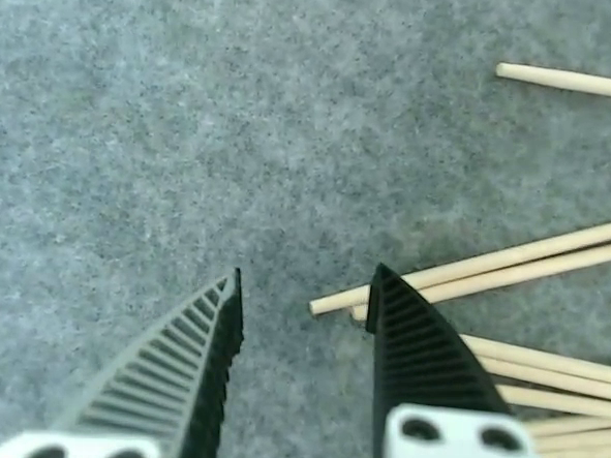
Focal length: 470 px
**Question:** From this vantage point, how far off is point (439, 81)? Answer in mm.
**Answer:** It's roughly 150 mm from the lens.

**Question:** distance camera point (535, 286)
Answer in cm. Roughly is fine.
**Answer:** 16 cm from the camera.

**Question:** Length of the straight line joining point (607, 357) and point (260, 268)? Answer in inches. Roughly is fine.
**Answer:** Around 5 in, point to point.

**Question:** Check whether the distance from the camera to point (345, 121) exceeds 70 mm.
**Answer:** Yep

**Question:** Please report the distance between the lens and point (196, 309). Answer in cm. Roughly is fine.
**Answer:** I'd estimate 11 cm.

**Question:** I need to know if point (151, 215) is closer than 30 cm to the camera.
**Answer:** Yep

